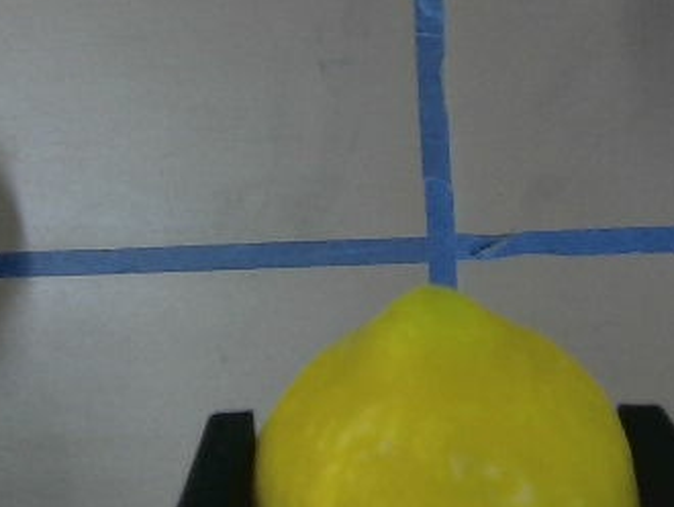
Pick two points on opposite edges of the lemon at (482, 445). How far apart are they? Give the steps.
Physical span: about 5.1 cm
Edge pixels: (260, 445), (626, 445)
Span in pixels = 626 - 260 = 366 px
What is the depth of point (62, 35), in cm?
31.8
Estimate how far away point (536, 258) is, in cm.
33.4
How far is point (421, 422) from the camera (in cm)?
12.1
